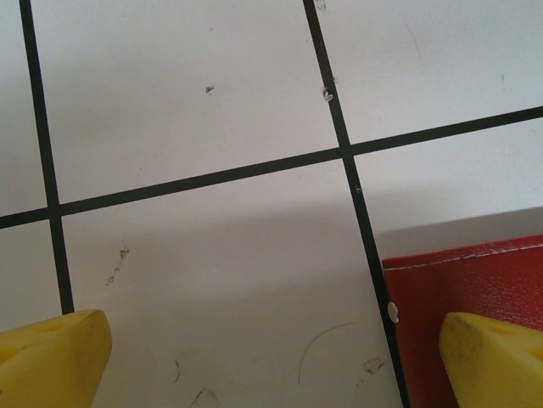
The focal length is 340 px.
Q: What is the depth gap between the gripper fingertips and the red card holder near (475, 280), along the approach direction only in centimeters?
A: 1.0
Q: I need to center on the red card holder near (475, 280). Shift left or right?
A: right
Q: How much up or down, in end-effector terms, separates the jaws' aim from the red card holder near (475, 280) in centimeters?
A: up by 0.8
